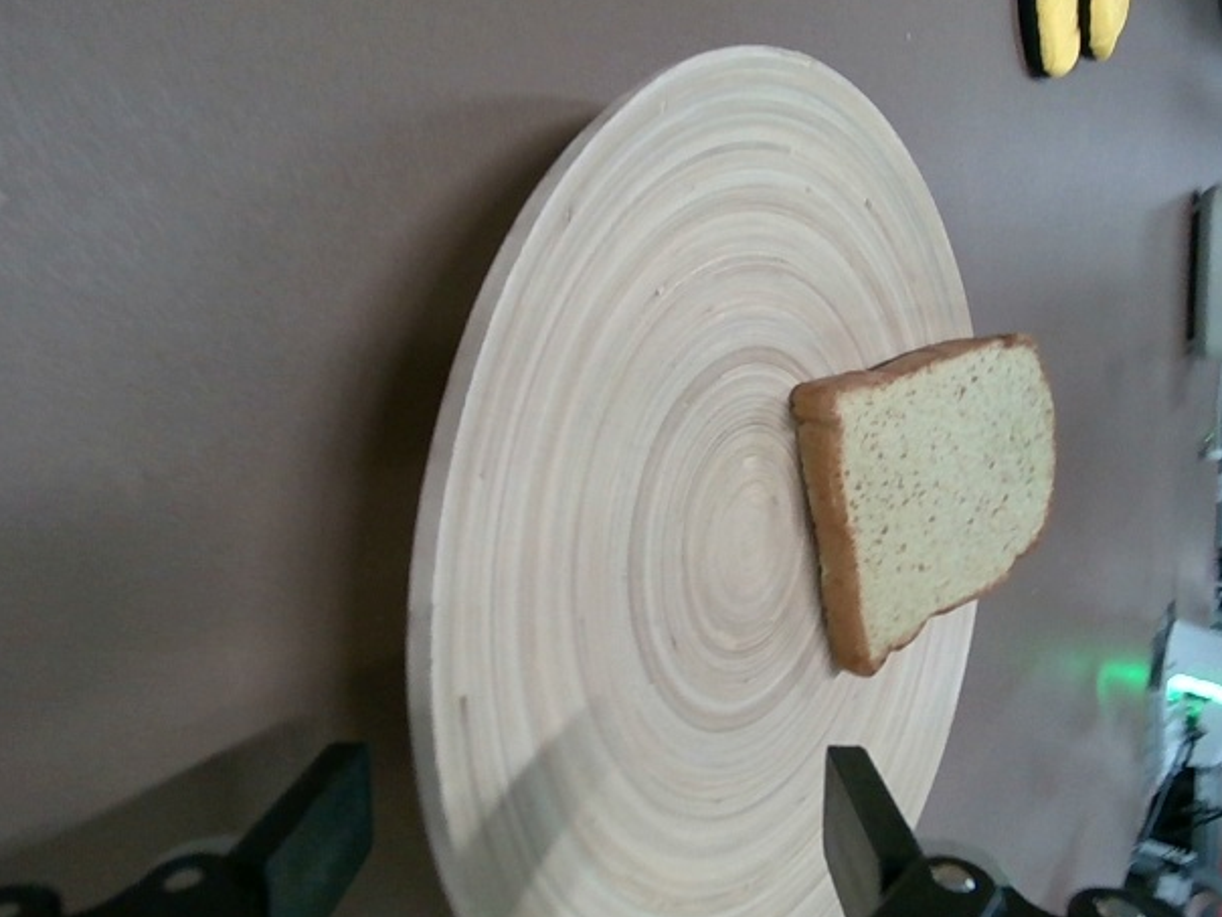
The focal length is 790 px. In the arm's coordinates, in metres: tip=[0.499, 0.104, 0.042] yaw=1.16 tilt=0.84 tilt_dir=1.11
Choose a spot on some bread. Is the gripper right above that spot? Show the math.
Bread: at (929, 452)
Spot straight below the gripper: (532, 732)
Error right in the picture ≈ 0.193 m
Error up in the picture ≈ 0.047 m
Picture right, in the arm's axes = (cos(yaw), sin(yaw)) = (cos(1.16), sin(1.16)) = (0.399, 0.917)
Picture up, in the arm's axes = (-sin(yaw), cos(yaw)) = (-0.917, 0.399)
Move = error right * picture right + error up * picture up = 0.193 * (0.399, 0.917) + 0.047 * (-0.917, 0.399) = (0.034, 0.196) m
New position = tip + move = (0.499, 0.104) + (0.034, 0.196) = (0.533, 0.300) m
Length of the move = sqrt(0.034^2 + 0.196^2) = 0.199 m
Lined up (within 0.02 m)? 0.199 >= 0.02, so no
